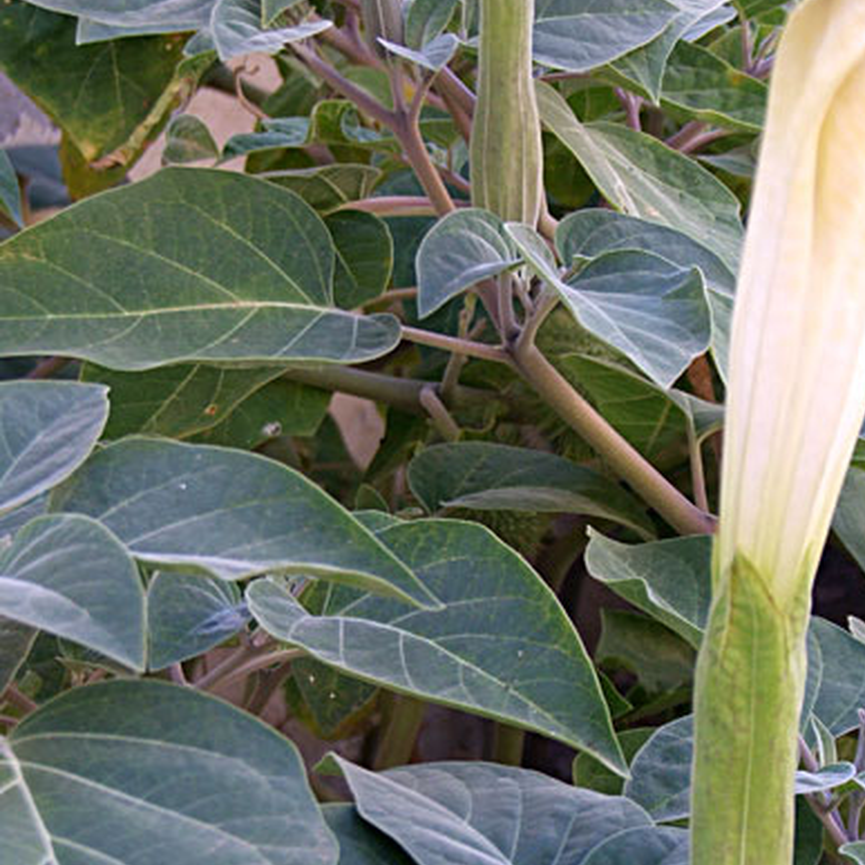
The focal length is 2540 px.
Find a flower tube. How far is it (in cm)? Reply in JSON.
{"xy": [801, 436], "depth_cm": 34.6}
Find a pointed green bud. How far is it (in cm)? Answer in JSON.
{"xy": [506, 83], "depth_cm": 46.2}
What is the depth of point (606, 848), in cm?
41.8
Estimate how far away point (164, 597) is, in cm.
43.9
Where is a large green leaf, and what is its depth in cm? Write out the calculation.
Position in the image: (459, 633)
Edge pixels: (258, 584), (597, 682)
Size in pixels = √((597 - 258)² + (682 - 584)²) = 353 px
Physical size ≈ 6.1 cm
Distance from the camera = focal length · physical size / size in pixels = 2540 · 6.1 / 353 = 43.9 cm
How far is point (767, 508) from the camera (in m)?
0.355
